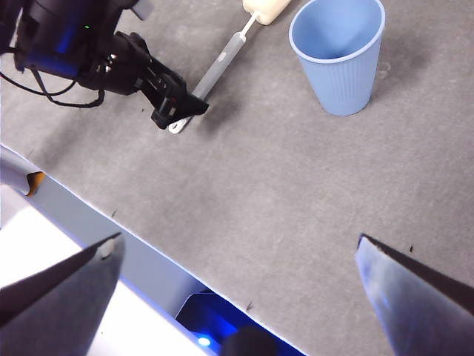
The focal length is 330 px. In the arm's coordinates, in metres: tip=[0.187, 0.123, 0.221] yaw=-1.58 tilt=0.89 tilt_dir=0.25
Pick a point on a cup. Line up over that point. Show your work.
Cup: pixel (335, 33)
Going straight down, the gripper lands at: (308, 305)
Error right in the picture ≈ 0.056 m
Error up in the picture ≈ 0.236 m
Picture right, in the arm's axes = (cos(yaw), sin(yaw)) = (cos(-1.58), sin(-1.58)) = (-0.009, -1.000)
Picture up, in the arm's axes = (-sin(yaw), cos(yaw)) = (1.000, -0.009)
Move = error right × picture right + error up × picture up = 0.056 × (-0.009, -1.000) + 0.236 × (1.000, -0.009) = (0.235, -0.058) m
Target = tip + move = (0.187, 0.123) + (0.235, -0.058) = (0.422, 0.065) m
Length of the move = √(0.235² + (-0.058)²) = 0.242 m
Lined up before the move (within 0.02 m)? 0.242 ≥ 0.02, so no
